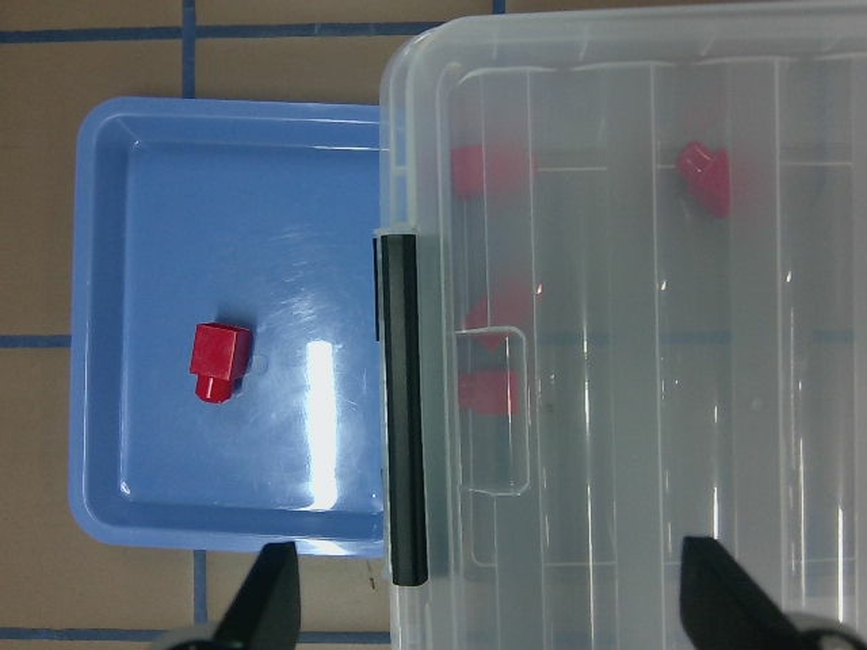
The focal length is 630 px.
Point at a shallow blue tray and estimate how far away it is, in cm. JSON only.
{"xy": [224, 210], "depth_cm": 48.5}
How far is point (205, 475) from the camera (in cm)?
49.3
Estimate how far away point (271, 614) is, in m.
0.12
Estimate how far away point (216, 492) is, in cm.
49.3
